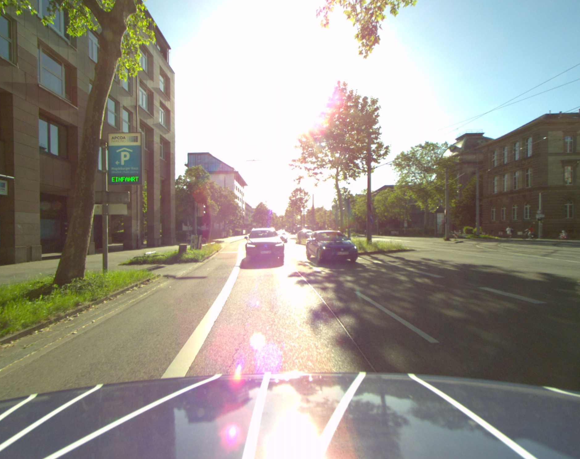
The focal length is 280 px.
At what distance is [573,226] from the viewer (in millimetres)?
42604

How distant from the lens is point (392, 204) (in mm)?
63231

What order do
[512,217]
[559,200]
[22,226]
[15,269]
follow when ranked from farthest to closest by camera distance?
[512,217], [559,200], [22,226], [15,269]

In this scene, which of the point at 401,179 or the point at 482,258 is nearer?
the point at 482,258

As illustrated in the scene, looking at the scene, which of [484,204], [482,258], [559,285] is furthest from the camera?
[484,204]

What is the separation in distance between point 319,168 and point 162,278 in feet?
59.3

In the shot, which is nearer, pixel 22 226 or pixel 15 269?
pixel 15 269

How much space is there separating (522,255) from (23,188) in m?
24.2

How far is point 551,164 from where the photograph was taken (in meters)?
42.9

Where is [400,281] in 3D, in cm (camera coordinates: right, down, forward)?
(329, 158, 882)

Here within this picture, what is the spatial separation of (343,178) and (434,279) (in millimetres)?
19842

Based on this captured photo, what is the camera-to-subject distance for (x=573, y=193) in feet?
139

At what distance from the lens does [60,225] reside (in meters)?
17.0

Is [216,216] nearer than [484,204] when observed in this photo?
Yes

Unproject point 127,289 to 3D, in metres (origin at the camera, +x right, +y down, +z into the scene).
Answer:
(-4.43, 1.63, 7.21)

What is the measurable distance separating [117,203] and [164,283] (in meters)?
2.87

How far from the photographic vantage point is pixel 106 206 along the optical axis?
780 centimetres

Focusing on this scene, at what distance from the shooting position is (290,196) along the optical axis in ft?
223

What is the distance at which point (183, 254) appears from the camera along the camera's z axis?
1399 cm

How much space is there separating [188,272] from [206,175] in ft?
105

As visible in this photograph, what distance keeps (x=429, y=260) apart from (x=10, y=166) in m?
19.2

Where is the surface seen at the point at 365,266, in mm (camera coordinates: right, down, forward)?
(3136, 1576, 12275)

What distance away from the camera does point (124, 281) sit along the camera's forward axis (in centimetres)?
770
